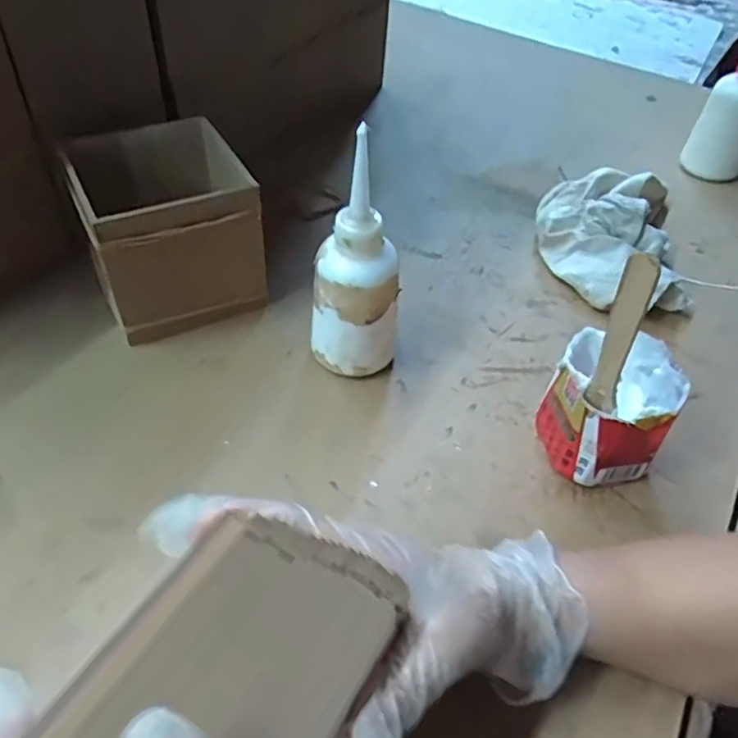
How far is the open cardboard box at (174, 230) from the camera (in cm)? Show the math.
Edges: (138, 127), (203, 322)
True size ≈ 15.5 cm
Size in the image = √((203 - 138)² + (322 - 127)²) = 206 px
Focal length ≈ 610 px
Distance = focal length × true size / size in the image = 610 × 15.5 / 206 = 45.9 cm
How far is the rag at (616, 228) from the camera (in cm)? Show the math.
Edges: (541, 198), (690, 314)
True size ≈ 16.6 cm
Size in the image = √((690 - 541)² + (314 - 198)²) = 189 px
Distance = focal length × true size / size in the image = 610 × 16.6 / 189 = 53.6 cm
